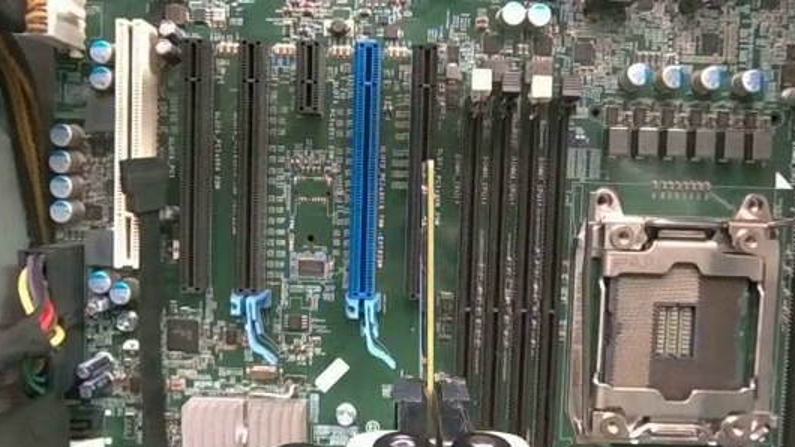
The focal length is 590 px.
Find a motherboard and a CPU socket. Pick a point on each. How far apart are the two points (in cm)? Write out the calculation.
Motherboard: at (609, 120), depth ≈ 21.5 cm
CPU socket: at (675, 294), depth ≈ 21.6 cm
Gap in the image plane ≈ 6.8 cm
Depth gap = 21.6 − 21.5 = 0.1 cm
Straight-line distance = √(gap in the image plane² + depth gap²) = √(6.8² + 0.1²) = 6.8 cm
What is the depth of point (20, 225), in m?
0.209
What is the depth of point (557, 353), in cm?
21.6
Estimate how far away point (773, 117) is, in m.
0.215
